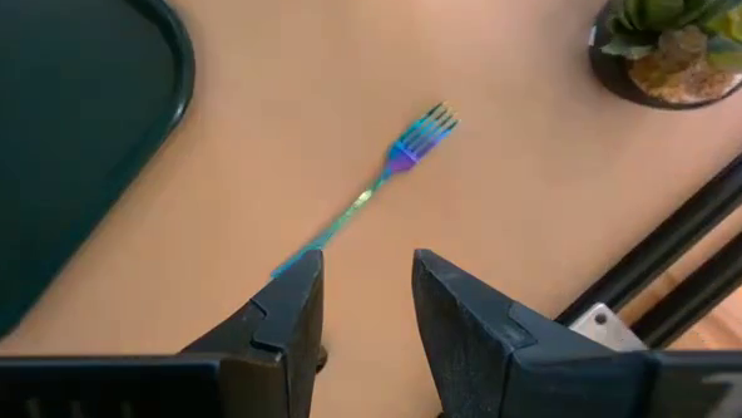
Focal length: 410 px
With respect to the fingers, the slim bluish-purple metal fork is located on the right.
